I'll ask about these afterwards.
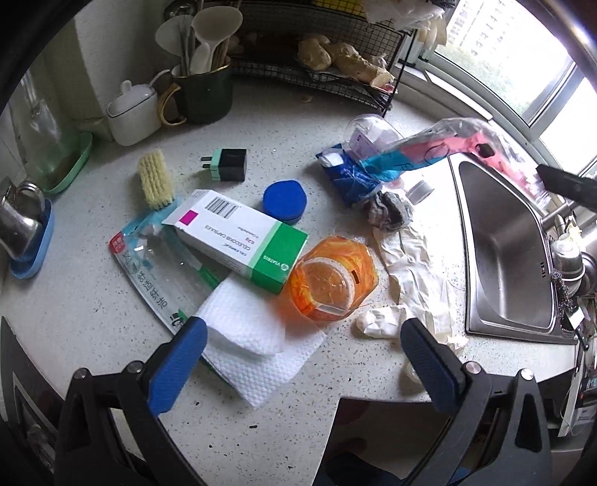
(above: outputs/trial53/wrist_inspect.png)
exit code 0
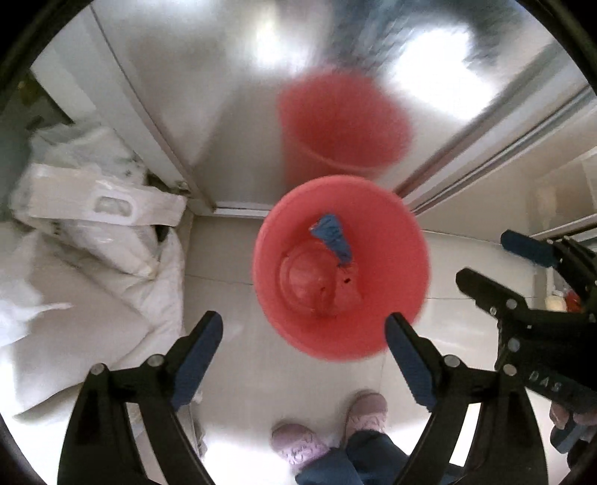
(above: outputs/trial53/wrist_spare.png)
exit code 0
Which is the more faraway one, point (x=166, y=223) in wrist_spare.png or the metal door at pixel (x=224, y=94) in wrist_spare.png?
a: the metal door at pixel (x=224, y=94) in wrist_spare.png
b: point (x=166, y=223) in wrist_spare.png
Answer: b
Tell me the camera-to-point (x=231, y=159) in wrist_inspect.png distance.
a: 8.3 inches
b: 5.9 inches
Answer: a
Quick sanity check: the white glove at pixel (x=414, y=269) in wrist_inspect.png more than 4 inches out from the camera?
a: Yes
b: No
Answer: a
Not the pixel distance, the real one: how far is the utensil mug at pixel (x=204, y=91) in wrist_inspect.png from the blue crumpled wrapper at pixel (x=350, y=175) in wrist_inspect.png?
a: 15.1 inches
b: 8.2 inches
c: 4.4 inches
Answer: b
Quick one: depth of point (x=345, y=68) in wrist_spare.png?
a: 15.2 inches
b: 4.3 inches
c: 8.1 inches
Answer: b
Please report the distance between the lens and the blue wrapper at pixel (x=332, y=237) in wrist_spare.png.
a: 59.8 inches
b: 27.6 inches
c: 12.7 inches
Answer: c
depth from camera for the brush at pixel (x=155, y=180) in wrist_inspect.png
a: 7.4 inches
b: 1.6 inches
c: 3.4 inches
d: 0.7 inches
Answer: a
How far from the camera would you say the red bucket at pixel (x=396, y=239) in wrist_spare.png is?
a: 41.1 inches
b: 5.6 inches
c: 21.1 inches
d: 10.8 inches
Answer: d
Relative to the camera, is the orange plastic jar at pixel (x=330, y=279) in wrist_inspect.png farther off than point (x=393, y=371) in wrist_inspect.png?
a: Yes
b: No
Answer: b
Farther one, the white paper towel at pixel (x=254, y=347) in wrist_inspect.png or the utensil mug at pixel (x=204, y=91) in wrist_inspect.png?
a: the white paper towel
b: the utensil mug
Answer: b
